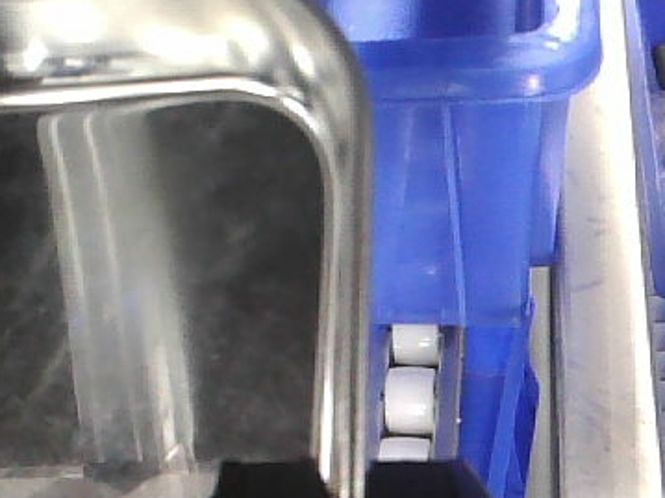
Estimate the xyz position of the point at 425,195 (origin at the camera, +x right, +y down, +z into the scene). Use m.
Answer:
(0.035, -0.020, 0.349)

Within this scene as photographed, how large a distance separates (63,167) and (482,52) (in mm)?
135

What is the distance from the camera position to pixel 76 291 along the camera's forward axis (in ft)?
0.67

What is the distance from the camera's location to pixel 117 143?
192 mm

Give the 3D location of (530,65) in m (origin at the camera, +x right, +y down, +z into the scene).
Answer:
(0.059, -0.054, 0.275)

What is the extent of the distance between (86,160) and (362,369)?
0.300ft

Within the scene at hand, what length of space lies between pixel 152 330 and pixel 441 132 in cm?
15.8

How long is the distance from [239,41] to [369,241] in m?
0.05

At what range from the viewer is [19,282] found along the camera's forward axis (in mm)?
210

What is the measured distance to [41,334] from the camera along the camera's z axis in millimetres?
210

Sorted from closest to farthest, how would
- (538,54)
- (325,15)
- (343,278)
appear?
(343,278)
(325,15)
(538,54)

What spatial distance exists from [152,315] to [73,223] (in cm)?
2.7

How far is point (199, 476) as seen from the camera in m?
0.20

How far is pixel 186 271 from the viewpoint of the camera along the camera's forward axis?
192 millimetres

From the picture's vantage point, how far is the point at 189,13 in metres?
0.17

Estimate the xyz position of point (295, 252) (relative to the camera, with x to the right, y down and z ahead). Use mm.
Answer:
(-8, 1, 190)

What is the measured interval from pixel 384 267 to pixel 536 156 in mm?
86

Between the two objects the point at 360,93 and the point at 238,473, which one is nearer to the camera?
the point at 238,473

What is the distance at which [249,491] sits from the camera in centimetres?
10.6

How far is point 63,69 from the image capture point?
18.2cm

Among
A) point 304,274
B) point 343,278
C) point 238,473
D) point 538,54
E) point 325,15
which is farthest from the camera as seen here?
point 538,54

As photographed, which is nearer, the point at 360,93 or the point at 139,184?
the point at 360,93

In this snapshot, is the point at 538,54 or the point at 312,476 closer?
the point at 312,476
